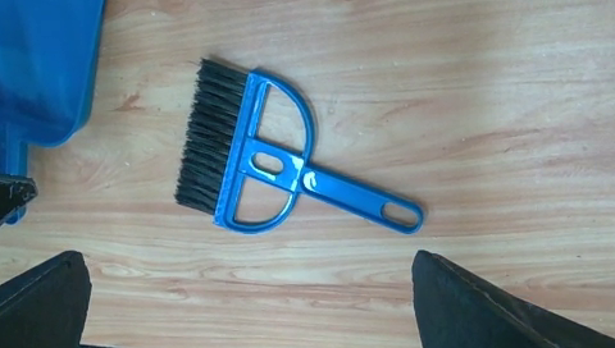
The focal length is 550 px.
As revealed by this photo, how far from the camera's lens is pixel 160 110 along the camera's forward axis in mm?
358

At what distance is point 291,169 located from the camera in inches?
13.55

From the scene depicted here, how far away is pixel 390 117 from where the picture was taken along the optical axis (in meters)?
0.322

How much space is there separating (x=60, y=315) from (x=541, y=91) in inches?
10.30

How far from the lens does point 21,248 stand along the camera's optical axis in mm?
437

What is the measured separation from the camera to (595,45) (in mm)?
285

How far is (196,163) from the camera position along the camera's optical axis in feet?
1.176

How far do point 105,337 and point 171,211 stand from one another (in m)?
0.145

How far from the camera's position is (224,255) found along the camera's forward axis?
0.384 m

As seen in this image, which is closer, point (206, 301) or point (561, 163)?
point (561, 163)

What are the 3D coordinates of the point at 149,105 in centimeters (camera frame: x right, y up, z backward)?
(-10.6, 4.6, -36.0)

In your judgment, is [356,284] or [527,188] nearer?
[527,188]

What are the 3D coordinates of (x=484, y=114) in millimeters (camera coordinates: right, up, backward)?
(94, 32, -308)

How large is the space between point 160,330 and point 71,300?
1.052 feet

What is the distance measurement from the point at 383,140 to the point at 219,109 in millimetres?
101

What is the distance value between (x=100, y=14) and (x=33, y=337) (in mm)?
285

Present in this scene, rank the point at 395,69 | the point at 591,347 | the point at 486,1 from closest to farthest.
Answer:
the point at 591,347 < the point at 486,1 < the point at 395,69

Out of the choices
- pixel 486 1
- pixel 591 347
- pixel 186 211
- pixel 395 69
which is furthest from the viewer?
pixel 186 211

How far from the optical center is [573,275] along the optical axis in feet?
1.066

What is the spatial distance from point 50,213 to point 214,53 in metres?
0.196

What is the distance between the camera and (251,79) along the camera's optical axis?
0.328 m

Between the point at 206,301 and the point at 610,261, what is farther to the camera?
the point at 206,301

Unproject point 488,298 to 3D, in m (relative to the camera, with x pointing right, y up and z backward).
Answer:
(0.033, -0.023, -0.103)
